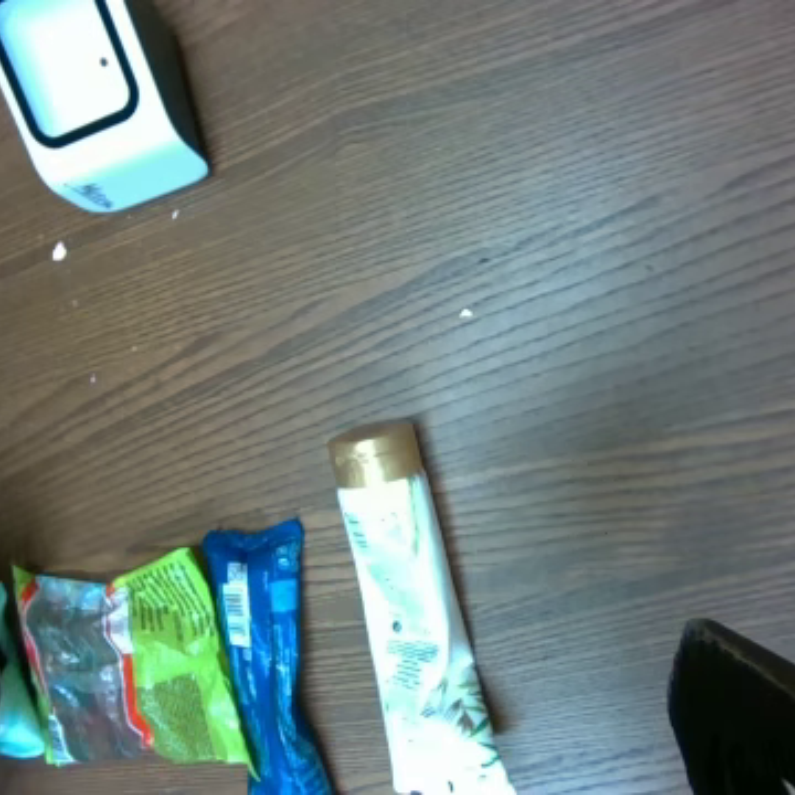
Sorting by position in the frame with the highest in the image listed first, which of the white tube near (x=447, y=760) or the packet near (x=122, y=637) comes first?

The packet

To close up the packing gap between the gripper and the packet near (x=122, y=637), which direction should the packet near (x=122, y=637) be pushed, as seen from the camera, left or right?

Right

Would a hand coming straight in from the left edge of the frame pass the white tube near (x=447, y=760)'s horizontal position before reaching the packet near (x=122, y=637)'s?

No

